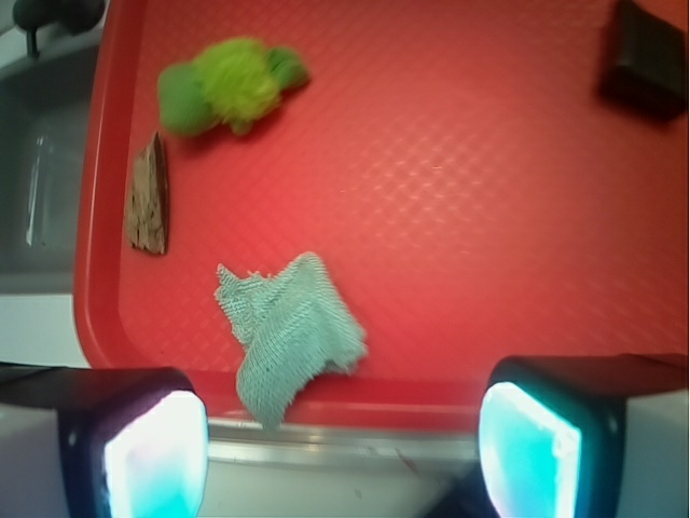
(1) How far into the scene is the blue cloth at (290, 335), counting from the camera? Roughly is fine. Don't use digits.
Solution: one hundred seventy-eight millimetres
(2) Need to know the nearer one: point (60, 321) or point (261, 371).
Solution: point (261, 371)
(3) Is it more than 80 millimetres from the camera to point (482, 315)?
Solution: yep
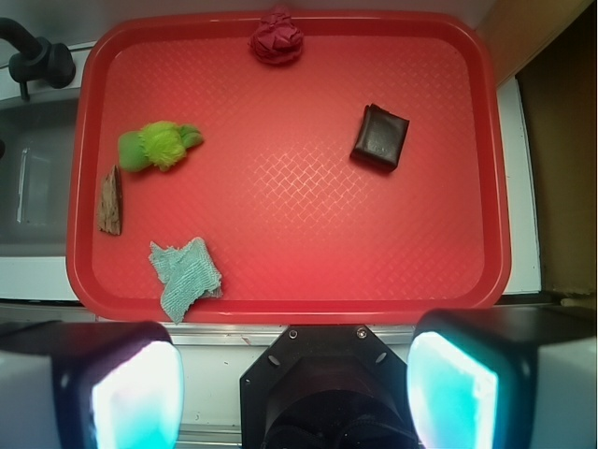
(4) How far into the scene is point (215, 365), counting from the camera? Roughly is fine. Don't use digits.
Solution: three hundred five millimetres
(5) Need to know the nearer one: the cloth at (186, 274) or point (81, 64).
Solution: the cloth at (186, 274)
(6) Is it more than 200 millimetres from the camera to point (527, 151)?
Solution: yep
